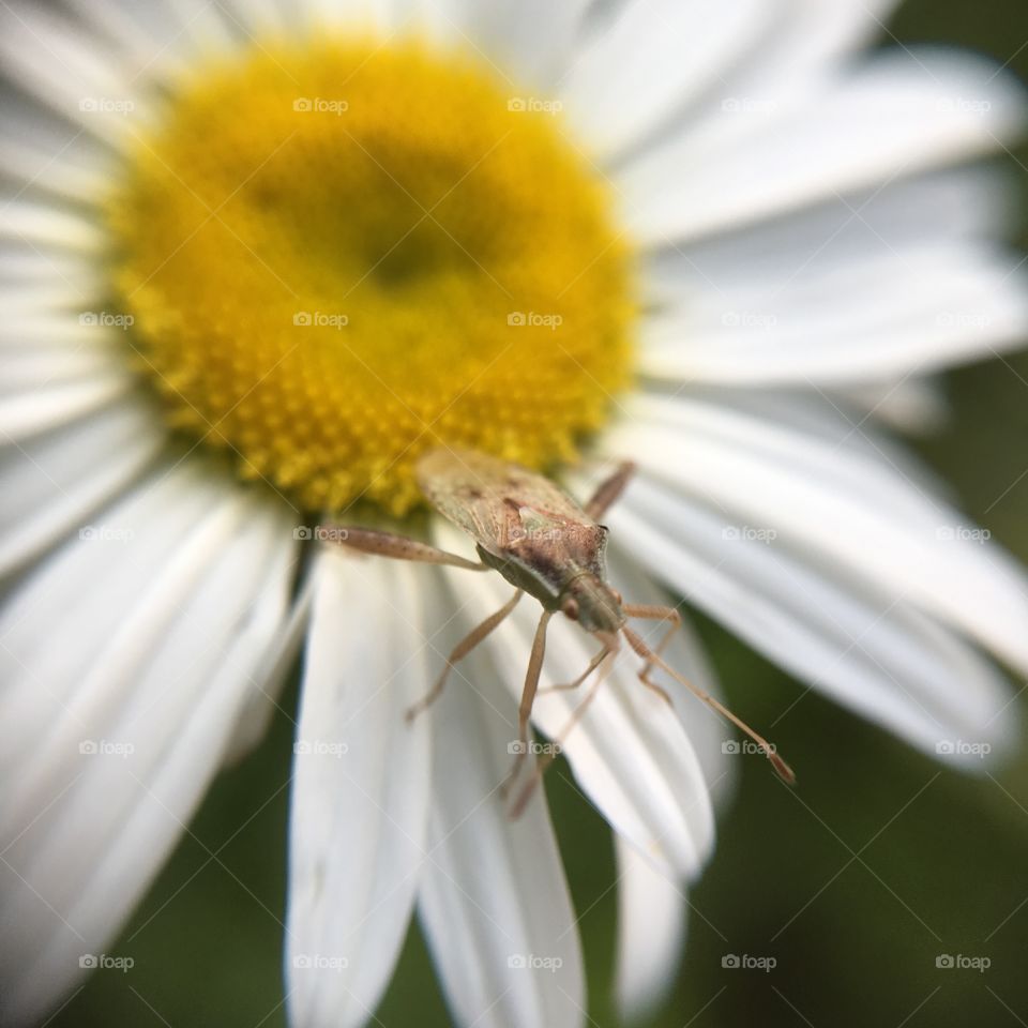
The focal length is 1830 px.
The distance between the camera and the white petal at pixel 821,621 comes out to 5.1cm.
To grasp the yellow pollen disc at pixel 371,268, the gripper must open about 1.6cm.
In this image, the depth of the yellow pollen disc at pixel 371,268 is roughly 5.8cm.
